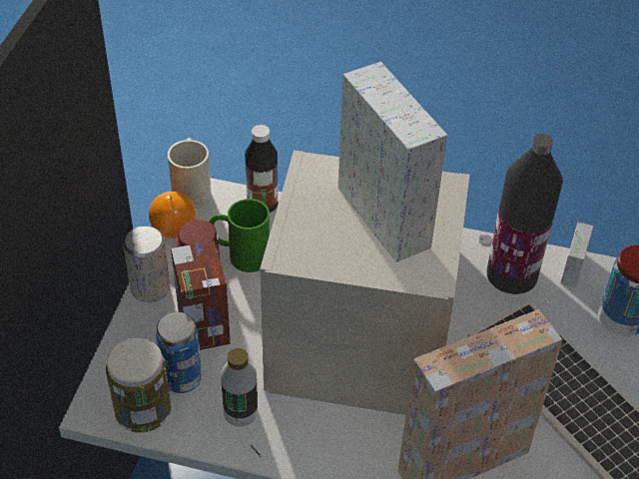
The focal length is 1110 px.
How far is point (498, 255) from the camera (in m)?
1.825
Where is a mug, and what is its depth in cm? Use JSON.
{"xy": [246, 239], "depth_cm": 182.6}
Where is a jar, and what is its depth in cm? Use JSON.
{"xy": [138, 385], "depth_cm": 158.0}
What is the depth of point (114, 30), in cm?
368.5
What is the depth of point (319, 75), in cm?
355.1
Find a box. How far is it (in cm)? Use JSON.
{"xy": [478, 400], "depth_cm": 146.5}
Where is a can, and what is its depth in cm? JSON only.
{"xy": [147, 263], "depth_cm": 176.4}
